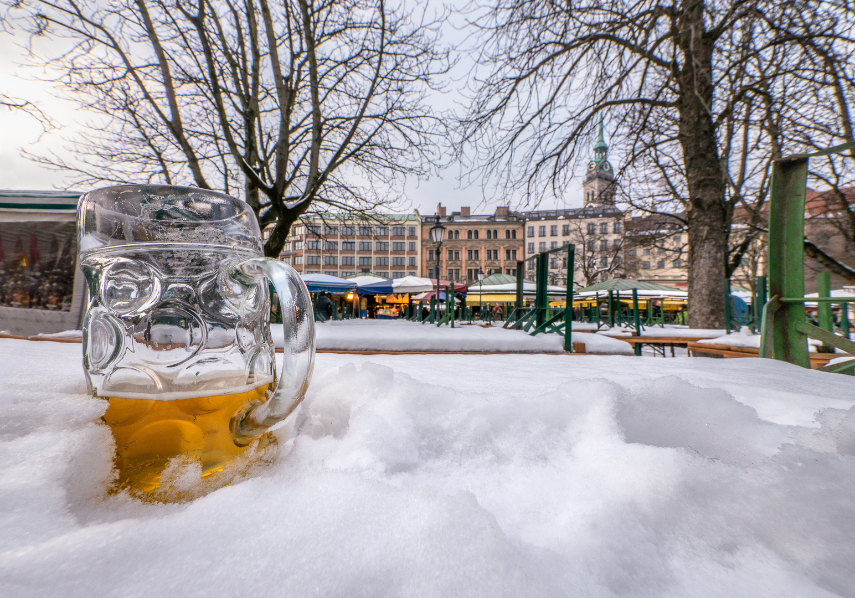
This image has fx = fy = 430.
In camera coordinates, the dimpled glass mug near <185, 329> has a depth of 12.3 inches.
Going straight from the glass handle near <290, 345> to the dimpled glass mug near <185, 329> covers 3.3 inches.
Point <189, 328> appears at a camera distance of 12.3 inches.
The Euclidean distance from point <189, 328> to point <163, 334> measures 0.7 inches.
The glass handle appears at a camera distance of 11.6 inches.
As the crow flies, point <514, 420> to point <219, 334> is 8.9 inches.
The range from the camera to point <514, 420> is 12.9 inches.
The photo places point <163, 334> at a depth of 12.1 inches.
